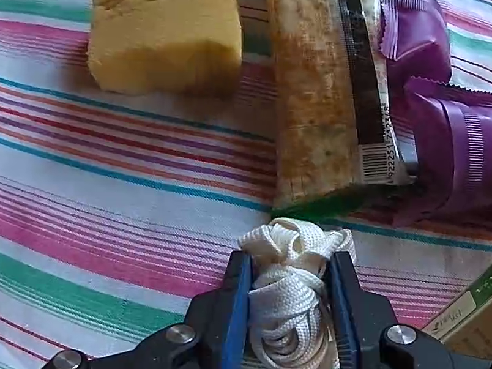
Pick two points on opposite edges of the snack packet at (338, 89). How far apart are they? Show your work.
Actual size ≈ 4.1 cm
Endpoints: (276, 96), (386, 84)
Size in the image = √((386 − 276)² + (96 − 84)²) = 111 px
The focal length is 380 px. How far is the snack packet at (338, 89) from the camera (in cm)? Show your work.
Depth = focal length × actual size ÷ size in the image = 380 × 4.1 ÷ 111 = 14.0 cm
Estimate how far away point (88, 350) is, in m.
0.109
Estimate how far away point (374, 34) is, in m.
0.140
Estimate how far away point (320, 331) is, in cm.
10.3
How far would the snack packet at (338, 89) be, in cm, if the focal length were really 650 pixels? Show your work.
Depth = focal length × actual size ÷ size in the image = 650 × 4.1 ÷ 111 = 24.0 cm
